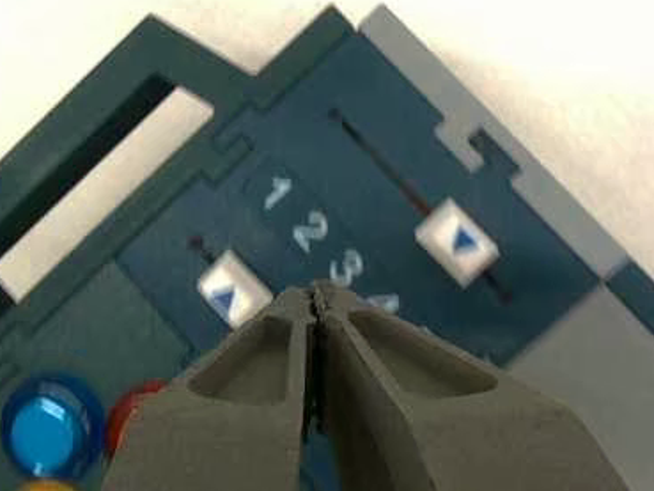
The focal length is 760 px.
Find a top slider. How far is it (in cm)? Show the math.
Position in the image: (456, 241)
Endpoints: (430, 217), (484, 270)
Apparent size = √((484 - 430)² + (270 - 217)²) = 76 px
Real size ≈ 2.1 cm
Distance from the camera = focal length · real size / apparent size = 760 · 2.1 / 76 = 21.0 cm
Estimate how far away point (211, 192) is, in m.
0.23
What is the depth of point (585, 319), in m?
0.21
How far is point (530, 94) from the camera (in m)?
0.30
